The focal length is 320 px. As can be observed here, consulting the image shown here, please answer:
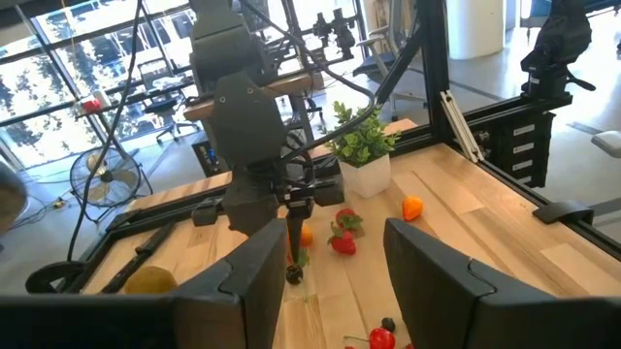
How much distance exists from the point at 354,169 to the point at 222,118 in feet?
0.976

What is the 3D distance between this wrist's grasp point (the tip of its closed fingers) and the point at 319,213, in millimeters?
439

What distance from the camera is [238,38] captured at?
320 mm

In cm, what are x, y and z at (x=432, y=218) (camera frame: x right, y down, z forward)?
(17.5, 6.0, 45.8)

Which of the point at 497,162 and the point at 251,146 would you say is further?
the point at 497,162

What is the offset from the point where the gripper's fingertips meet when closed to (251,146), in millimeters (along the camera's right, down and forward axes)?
(-62, -45, 158)

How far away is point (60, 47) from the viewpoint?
3.575 meters

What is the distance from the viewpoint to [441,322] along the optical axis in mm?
70

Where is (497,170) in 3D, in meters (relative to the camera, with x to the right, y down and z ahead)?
(0.308, -0.012, 0.520)

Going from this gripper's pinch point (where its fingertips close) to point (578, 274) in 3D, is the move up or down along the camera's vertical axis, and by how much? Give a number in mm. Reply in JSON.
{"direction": "down", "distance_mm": 82}

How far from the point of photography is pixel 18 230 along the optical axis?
10.552ft

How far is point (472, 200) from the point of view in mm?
469

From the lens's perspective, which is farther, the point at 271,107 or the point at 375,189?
the point at 375,189

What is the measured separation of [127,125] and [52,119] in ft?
2.796

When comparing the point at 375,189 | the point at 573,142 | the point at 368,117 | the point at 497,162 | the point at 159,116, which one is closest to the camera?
the point at 368,117

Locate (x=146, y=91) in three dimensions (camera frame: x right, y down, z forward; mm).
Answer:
(-2035, -1051, 3814)

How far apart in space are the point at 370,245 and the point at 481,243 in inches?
5.57

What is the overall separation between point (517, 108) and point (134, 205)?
0.912 m

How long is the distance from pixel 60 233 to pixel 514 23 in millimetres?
5562

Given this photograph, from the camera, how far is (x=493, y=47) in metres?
3.706

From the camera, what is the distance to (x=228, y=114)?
26.0 centimetres

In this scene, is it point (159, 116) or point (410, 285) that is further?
point (159, 116)

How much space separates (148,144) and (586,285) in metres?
4.555

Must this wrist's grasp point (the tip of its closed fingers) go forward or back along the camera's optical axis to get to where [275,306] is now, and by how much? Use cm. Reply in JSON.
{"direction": "back", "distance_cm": 2.7}

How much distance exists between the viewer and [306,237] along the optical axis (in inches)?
18.66

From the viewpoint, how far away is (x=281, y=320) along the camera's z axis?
1.220ft

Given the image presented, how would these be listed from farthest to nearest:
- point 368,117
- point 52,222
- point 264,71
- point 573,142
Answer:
point 52,222
point 573,142
point 368,117
point 264,71
